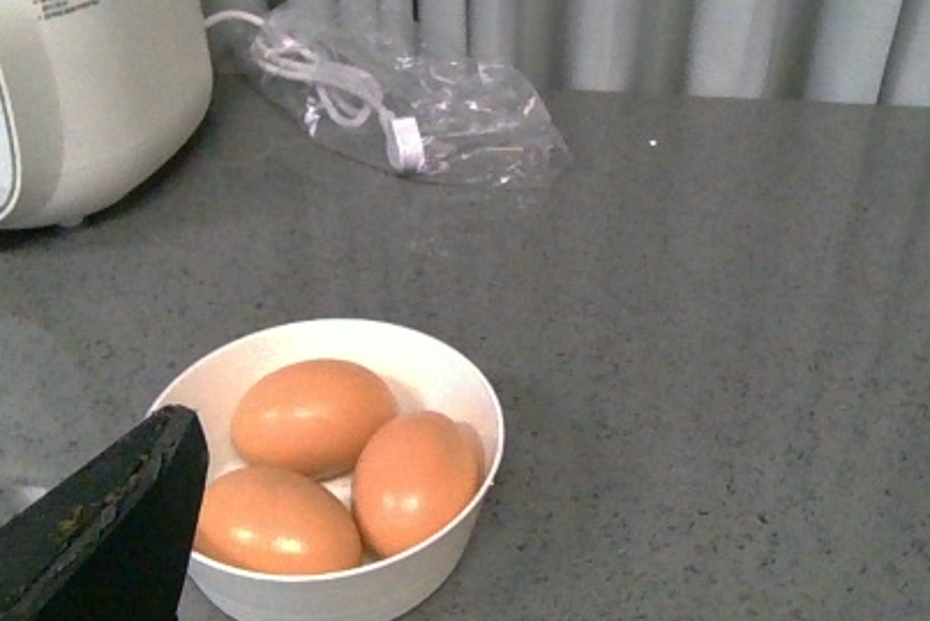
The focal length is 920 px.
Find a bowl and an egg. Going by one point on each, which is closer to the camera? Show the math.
Bowl: at (349, 601), depth ≈ 26.4 cm
Egg: at (308, 416), depth ≈ 31.5 cm
Comparison: 26.4 < 31.5
Closer: bowl
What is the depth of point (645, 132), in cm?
62.7
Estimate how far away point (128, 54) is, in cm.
46.2
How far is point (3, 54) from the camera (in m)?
0.401
